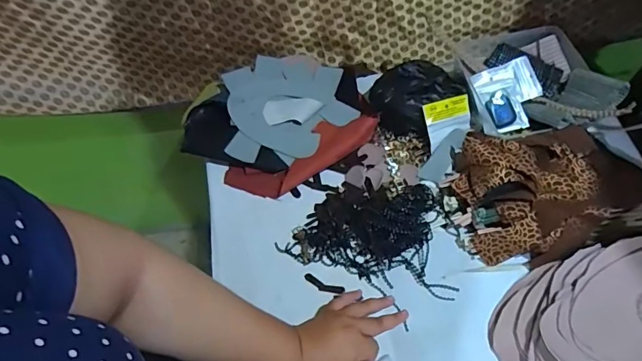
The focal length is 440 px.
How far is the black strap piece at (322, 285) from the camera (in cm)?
62.3
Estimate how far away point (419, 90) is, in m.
0.68
